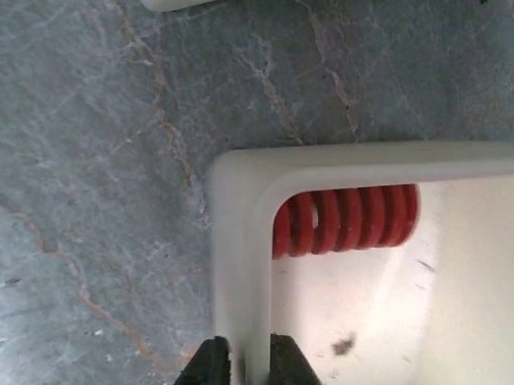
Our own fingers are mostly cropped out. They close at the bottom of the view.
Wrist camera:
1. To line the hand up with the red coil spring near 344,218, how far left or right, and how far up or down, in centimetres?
Right by 2.9 cm, up by 2.2 cm.
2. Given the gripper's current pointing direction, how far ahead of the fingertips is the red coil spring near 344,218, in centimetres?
4.5 cm.
